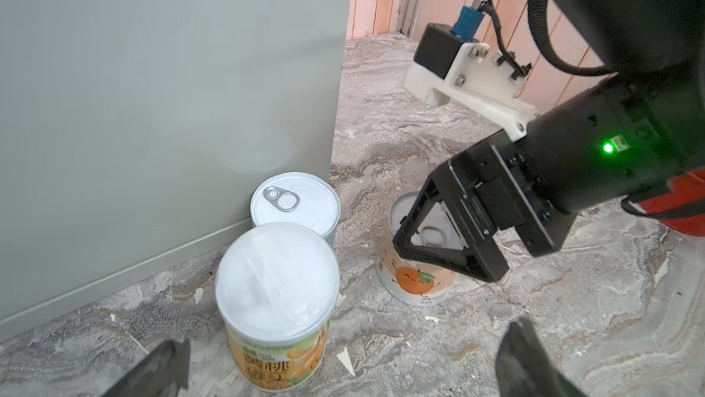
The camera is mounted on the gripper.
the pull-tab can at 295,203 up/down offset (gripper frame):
down: 5.8 cm
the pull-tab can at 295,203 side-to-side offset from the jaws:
left: 3.3 cm
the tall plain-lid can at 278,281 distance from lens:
19.2 cm
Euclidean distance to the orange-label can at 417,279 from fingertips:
18.0 cm
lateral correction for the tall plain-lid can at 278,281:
left
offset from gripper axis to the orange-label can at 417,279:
right: 6.7 cm, down: 10.2 cm
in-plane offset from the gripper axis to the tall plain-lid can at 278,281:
left: 3.4 cm, down: 5.4 cm
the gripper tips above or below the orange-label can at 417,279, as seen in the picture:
below
